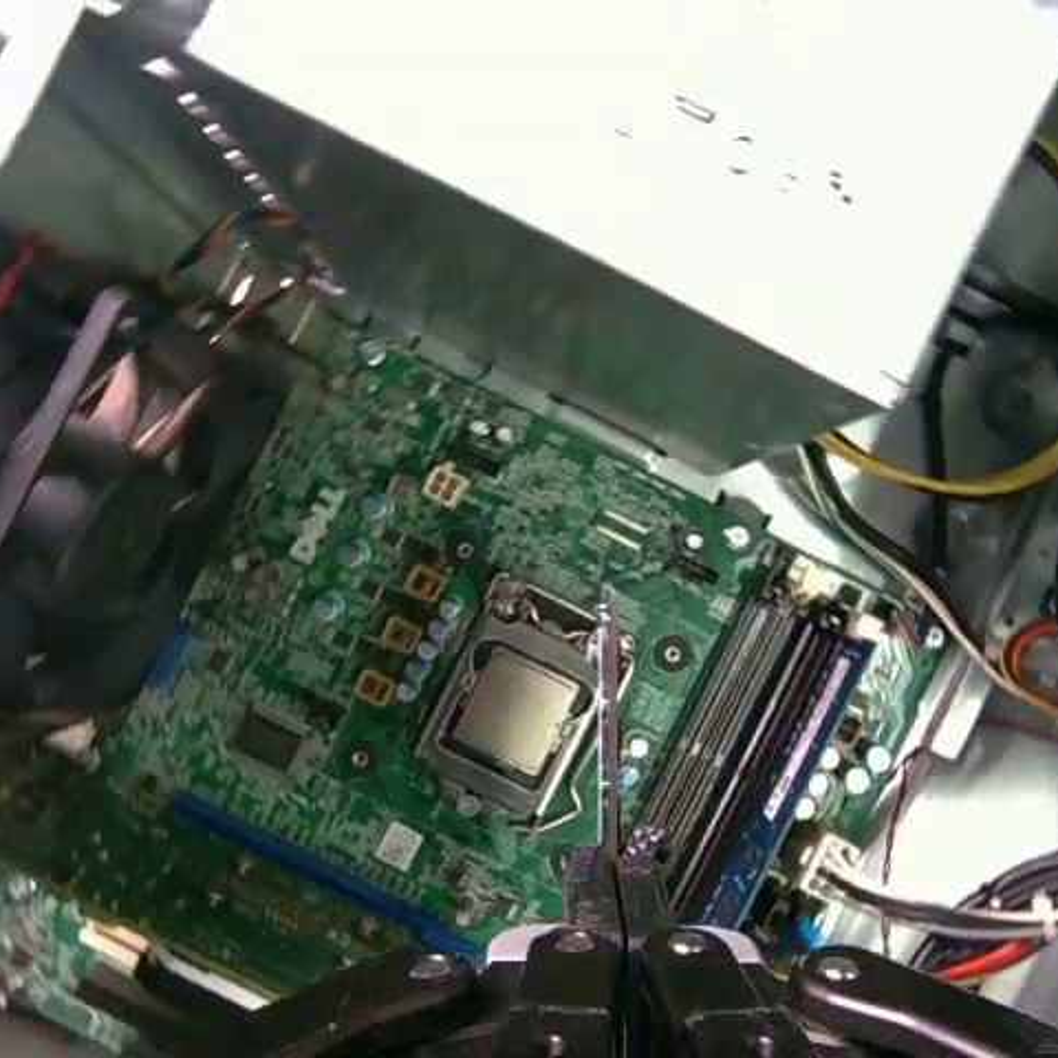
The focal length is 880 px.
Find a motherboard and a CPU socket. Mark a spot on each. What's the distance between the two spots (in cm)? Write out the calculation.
Motherboard: pixel (349, 770), depth ≈ 28.1 cm
CPU socket: pixel (510, 726), depth ≈ 27.6 cm
Gap across the image ≈ 5.4 cm
Depth gap = 28.1 − 27.6 = 0.5 cm
Straight-line distance = √(gap across the image² + depth gap²) = √(5.4² + 0.5²) = 5.4 cm
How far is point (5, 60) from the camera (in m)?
0.126
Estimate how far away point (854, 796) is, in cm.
28.4
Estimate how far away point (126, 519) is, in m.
0.181
